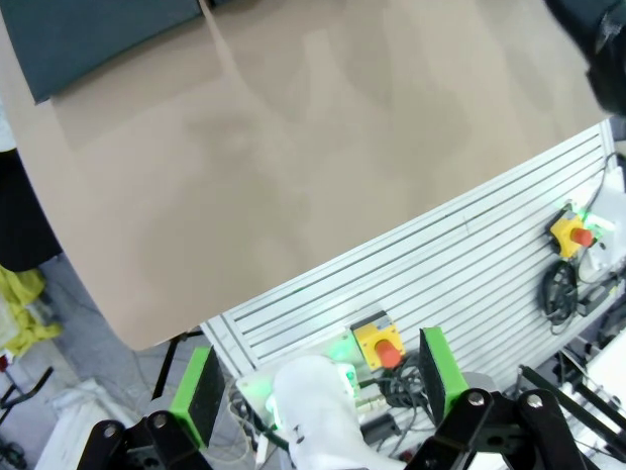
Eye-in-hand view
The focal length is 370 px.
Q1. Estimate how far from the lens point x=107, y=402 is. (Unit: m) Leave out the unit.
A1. 1.395

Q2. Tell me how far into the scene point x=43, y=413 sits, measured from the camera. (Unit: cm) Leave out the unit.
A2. 139.0

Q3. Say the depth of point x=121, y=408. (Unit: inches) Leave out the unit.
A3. 56.2

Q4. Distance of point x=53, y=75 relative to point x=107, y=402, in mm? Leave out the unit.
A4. 1602

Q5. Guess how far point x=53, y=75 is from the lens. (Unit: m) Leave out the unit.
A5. 0.301

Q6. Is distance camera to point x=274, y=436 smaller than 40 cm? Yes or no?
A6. No.

